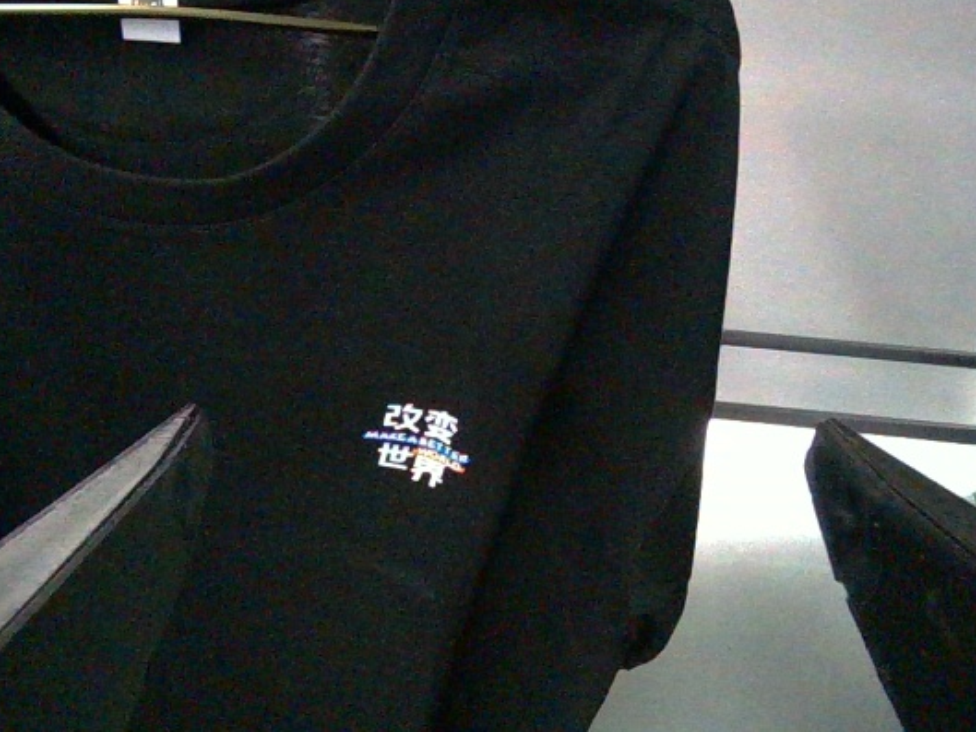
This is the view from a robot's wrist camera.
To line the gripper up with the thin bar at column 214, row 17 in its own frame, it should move 8cm left and 3cm up.
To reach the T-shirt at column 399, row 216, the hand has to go left.
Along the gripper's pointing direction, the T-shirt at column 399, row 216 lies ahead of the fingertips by 15cm.
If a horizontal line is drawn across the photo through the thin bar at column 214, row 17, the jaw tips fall below it.
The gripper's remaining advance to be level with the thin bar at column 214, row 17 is 17cm.
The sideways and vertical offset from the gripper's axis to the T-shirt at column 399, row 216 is 2cm left and 3cm down.
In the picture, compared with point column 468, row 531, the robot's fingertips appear higher.
